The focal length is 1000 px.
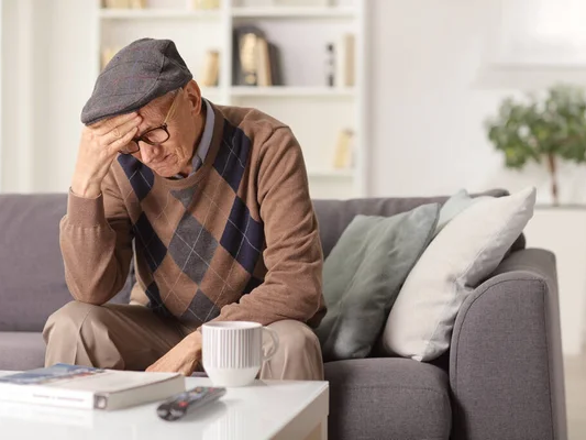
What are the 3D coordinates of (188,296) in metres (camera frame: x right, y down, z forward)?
(-0.22, 0.16, 2.10)

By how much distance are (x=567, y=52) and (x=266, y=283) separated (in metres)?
3.68

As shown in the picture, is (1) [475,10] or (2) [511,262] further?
(1) [475,10]

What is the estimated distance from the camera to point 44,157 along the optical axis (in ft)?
18.2

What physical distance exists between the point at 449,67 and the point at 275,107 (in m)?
0.94

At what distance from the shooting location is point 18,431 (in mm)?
1279

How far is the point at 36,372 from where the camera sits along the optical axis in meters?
1.55

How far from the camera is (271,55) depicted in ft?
17.1

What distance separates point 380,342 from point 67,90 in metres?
3.74

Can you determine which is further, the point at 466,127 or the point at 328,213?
the point at 466,127

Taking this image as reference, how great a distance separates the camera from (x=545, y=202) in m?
5.19

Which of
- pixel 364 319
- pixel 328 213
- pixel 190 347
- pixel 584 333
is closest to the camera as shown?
pixel 190 347

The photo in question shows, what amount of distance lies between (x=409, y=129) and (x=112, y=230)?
11.1 ft

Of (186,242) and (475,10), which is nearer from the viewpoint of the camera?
(186,242)

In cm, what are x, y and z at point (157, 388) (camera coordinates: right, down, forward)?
(-20, 25, 147)

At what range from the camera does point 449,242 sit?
2.20 m

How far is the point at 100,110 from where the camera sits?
1850mm

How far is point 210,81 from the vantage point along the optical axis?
5.27m

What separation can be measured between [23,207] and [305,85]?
9.05ft

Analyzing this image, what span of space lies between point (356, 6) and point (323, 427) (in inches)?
155

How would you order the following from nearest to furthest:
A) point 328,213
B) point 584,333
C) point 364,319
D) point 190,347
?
point 190,347, point 364,319, point 328,213, point 584,333

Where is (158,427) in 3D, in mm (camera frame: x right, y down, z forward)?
(-176, 272, 1307)

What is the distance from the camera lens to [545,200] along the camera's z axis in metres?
5.19
